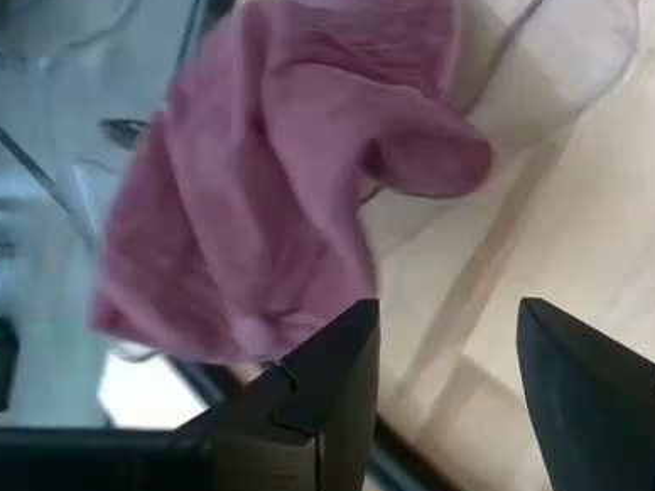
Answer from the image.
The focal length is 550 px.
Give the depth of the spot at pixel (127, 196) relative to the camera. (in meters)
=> 0.232
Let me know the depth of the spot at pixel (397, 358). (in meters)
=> 0.283
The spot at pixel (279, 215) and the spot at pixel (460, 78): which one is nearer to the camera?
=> spot at pixel (279, 215)
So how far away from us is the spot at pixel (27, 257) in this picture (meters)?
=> 2.670
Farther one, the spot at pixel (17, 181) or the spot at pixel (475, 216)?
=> spot at pixel (17, 181)
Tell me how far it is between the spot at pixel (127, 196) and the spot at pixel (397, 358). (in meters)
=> 0.151
